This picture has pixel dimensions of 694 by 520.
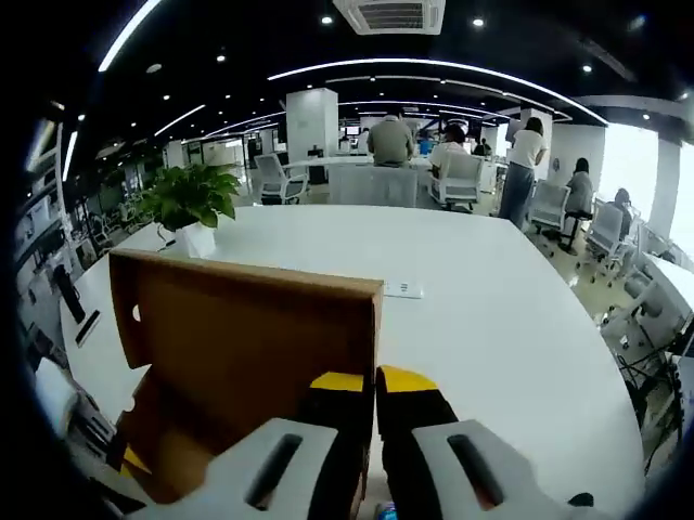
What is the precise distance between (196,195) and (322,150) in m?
4.791

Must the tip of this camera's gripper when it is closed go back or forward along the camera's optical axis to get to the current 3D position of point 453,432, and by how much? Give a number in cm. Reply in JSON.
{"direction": "back", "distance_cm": 7.3}

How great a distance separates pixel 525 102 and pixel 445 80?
84.23 inches

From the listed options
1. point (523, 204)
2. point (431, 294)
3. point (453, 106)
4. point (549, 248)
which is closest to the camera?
point (431, 294)

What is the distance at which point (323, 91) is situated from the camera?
3958 mm

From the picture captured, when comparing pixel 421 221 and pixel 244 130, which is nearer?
pixel 421 221

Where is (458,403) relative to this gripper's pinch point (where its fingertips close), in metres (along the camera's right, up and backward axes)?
(0.120, -0.137, -0.126)

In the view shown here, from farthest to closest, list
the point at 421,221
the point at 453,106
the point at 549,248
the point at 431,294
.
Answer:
the point at 453,106, the point at 549,248, the point at 421,221, the point at 431,294

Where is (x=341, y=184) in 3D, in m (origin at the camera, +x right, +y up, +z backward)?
(-0.123, 0.445, -1.215)

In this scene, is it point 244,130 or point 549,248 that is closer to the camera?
point 549,248

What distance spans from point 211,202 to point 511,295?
2.779 ft

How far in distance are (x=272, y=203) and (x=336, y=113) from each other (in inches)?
145.15

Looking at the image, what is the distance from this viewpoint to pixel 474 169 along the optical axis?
6.733ft

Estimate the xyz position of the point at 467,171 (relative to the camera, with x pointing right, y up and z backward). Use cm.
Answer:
(109.1, 97.1, -206.9)

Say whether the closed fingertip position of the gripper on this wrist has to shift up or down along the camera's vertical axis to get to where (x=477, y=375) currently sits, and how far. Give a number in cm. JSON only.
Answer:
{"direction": "down", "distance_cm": 11.4}

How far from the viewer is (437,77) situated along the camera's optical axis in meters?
3.469

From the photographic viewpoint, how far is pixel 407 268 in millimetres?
557

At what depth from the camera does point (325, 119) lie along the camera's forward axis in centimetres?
430.5

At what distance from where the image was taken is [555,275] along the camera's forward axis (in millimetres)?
500

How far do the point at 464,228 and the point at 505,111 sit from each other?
6161 millimetres

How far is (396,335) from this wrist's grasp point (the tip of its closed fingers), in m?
0.259

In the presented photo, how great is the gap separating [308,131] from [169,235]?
463.3 centimetres

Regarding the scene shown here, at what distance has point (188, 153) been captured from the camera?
4489 millimetres

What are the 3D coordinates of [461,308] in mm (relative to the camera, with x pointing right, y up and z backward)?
(197, -87, -424)

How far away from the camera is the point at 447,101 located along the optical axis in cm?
474.2

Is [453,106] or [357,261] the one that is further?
[453,106]

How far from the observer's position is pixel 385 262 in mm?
582
